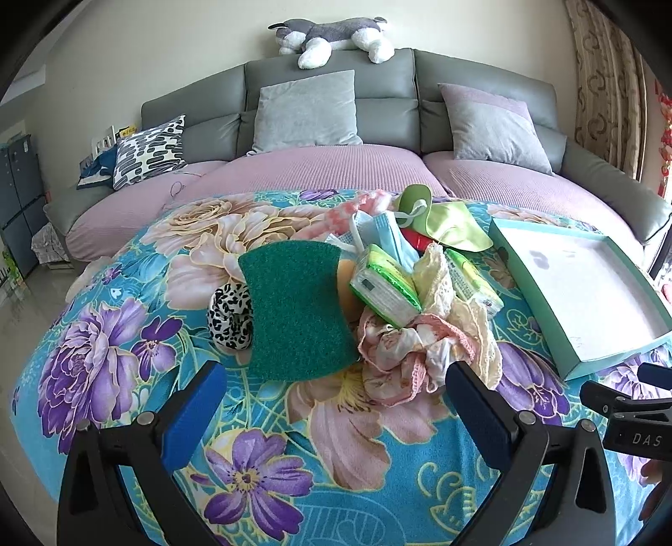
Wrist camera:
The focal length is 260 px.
**Question:** Need to know if the spot at 308,199 is further from the camera than the spot at 211,425.
**Answer:** yes

**Question:** I need the actual distance from the sponge seen at 296,311 to the spot at 211,425, not the on-screen one. Report lengths in cm. A rough figure will do.
**Answer:** 10

**Question:** The sponge seen at 296,311 or the spot at 182,103, farther from camera?
**Answer:** spot at 182,103

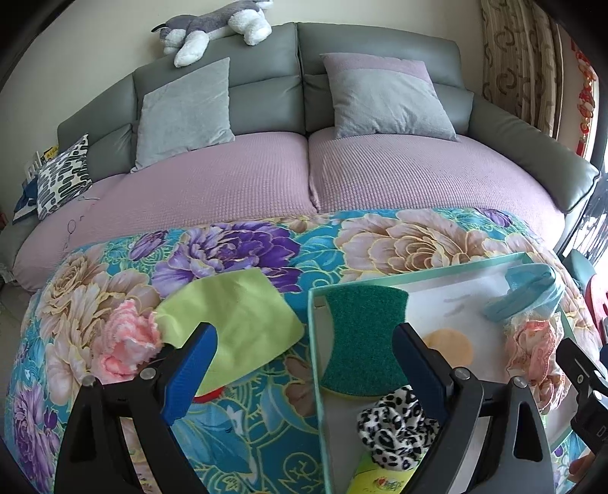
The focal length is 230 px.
**Question:** Need to know if the floral tablecloth seen at 243,429 is further from the camera than the spot at 318,135.
**Answer:** no

**Question:** I need the actual distance from the green cloth seen at 232,327 to the floral tablecloth seen at 243,429, not the on-screen one. Report lengths in cm. A rough figure will do.
**Answer:** 9

**Question:** The tray seen at 418,276 or the spot at 349,424, farther from camera?
**Answer:** tray seen at 418,276

